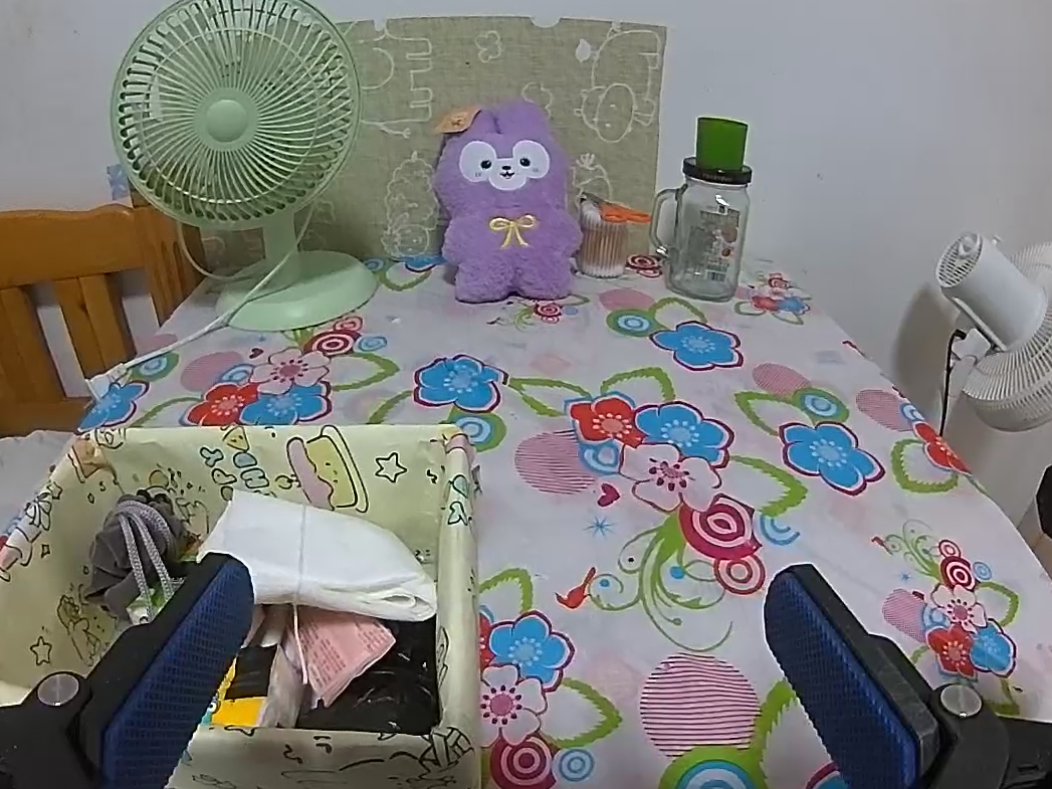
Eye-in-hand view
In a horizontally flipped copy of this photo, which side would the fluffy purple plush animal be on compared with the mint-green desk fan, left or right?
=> left
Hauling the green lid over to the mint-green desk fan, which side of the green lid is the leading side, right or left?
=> left
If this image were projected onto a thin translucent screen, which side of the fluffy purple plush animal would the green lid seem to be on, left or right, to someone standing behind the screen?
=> left
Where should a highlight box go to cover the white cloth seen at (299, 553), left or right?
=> left
